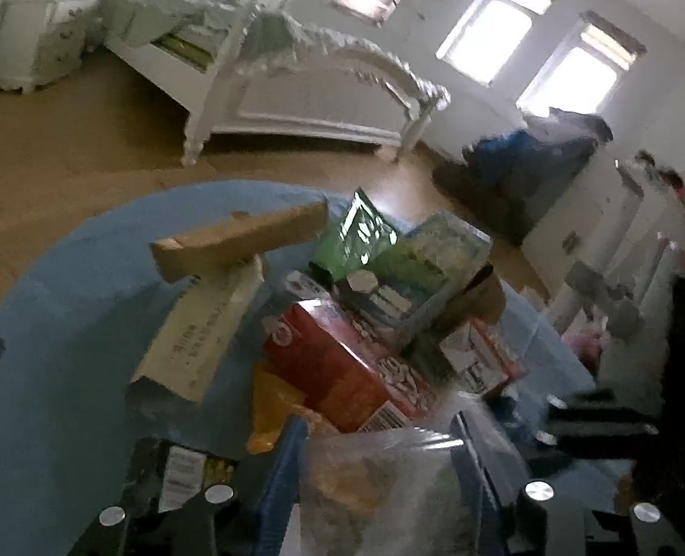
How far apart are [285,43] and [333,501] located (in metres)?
1.514

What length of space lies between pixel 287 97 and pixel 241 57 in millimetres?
384

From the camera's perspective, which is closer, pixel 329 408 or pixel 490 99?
pixel 329 408

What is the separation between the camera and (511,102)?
2.952m

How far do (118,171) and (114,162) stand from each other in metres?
0.066

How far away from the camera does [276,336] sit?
16.9cm

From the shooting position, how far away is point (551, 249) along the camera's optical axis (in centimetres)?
238.8

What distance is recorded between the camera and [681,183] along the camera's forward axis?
1768 millimetres

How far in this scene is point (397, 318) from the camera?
7.83 inches

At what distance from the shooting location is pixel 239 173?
1521 mm

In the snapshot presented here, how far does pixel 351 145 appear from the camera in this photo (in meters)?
2.482

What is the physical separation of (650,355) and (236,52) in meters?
1.527

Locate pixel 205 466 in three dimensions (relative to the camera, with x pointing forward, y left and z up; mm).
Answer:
(125, 55, -70)

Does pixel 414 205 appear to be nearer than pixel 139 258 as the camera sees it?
No

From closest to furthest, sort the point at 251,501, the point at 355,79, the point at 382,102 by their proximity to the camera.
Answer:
the point at 251,501 < the point at 355,79 < the point at 382,102

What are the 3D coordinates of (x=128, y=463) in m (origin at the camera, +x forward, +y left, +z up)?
(0.115, 0.086, -0.067)

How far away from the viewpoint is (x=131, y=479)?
10.9cm

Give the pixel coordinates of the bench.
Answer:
(55, 363)
